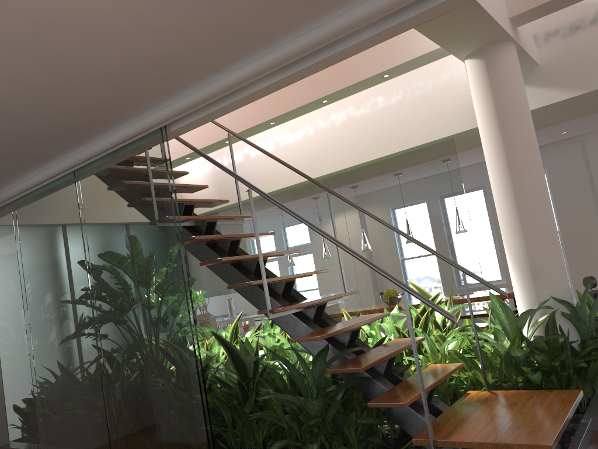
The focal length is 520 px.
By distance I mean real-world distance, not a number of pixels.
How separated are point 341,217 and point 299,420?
272 centimetres

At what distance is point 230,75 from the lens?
245cm

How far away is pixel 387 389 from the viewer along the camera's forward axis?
8.75ft

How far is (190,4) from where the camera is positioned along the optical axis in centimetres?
185

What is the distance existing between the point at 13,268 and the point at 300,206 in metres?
2.69

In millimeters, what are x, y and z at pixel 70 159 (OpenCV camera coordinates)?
(-1447, -410, 3287)

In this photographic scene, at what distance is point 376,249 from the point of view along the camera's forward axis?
4.90 metres

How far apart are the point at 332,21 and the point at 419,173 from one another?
2.71 m

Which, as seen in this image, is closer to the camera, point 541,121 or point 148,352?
point 148,352

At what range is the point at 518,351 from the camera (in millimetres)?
2909

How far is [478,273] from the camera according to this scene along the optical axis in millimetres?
4334

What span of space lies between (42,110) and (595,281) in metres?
4.12

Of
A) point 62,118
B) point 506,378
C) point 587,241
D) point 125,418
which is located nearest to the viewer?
point 62,118

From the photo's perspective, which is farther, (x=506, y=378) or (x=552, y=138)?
(x=552, y=138)

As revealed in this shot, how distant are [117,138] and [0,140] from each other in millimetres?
611

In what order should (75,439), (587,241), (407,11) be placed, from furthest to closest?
(587,241) → (75,439) → (407,11)

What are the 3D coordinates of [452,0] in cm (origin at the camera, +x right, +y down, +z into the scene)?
(59, -86, 200)

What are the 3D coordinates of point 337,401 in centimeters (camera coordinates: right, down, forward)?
(18, 85, 250)

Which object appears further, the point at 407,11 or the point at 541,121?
the point at 541,121

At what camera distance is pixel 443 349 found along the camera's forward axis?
3375 mm

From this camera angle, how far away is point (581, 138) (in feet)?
26.0

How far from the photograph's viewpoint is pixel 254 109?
15.0ft

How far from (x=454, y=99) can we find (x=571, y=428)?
2641 millimetres
